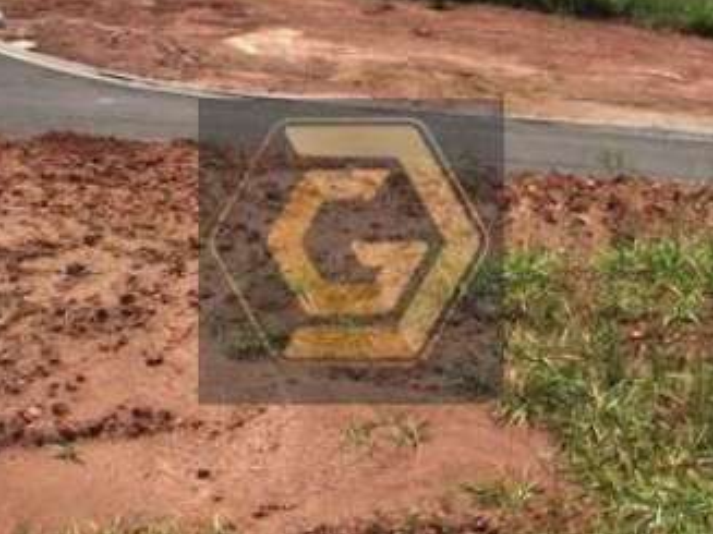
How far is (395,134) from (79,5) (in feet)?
24.2

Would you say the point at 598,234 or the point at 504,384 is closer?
the point at 504,384

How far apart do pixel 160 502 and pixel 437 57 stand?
11.9 meters

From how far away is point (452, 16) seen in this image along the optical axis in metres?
19.8

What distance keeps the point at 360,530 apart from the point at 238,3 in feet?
48.3

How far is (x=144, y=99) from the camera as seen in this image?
534 inches

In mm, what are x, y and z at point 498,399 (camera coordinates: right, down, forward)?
(605, 567, 6093)

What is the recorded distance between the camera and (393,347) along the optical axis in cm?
663

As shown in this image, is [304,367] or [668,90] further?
[668,90]

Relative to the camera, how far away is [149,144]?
35.8 feet

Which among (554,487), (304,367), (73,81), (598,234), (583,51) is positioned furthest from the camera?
(583,51)

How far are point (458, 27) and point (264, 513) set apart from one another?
14.4 meters

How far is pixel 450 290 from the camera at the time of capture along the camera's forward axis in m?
7.21

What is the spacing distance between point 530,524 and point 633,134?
918 cm

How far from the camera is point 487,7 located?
67.5 ft

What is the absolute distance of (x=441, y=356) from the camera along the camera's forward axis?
21.4ft

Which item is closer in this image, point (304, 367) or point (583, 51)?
point (304, 367)

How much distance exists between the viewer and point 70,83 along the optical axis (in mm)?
13938

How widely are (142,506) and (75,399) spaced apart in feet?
3.21

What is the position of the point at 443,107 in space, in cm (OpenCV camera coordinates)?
(87, -158, 1423)

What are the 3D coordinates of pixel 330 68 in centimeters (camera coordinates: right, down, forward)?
(-28, -215, 1554)

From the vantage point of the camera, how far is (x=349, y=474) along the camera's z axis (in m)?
5.53

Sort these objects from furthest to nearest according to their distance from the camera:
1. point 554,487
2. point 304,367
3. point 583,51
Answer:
point 583,51
point 304,367
point 554,487
